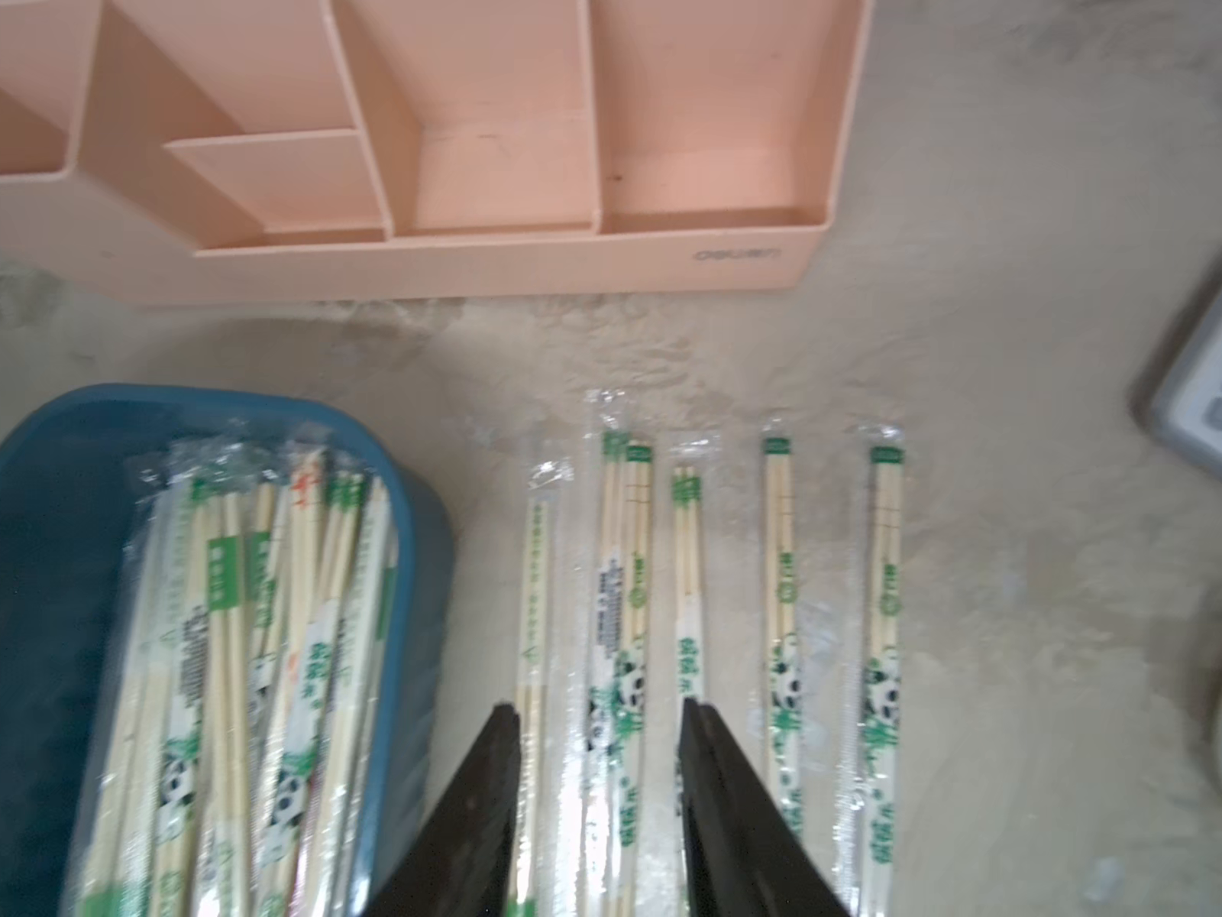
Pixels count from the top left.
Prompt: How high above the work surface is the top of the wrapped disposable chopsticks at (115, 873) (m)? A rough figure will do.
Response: 0.02 m.

